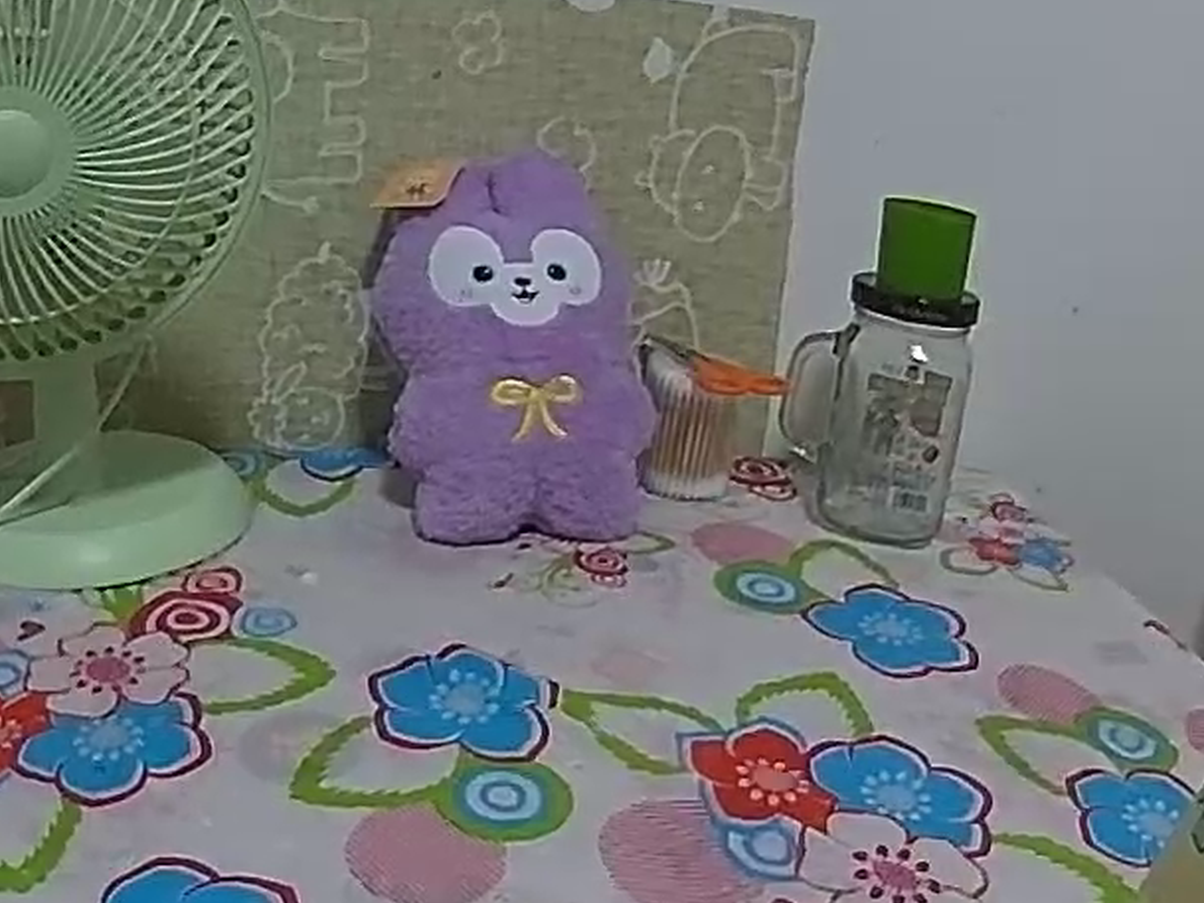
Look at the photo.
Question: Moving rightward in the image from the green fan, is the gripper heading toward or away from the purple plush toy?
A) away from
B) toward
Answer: B) toward

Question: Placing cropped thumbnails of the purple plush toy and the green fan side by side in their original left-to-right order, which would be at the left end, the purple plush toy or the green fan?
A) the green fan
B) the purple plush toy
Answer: A) the green fan

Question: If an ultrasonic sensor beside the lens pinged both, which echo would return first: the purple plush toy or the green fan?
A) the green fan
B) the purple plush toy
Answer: A) the green fan

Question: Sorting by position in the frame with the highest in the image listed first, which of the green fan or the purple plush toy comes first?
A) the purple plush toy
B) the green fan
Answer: B) the green fan

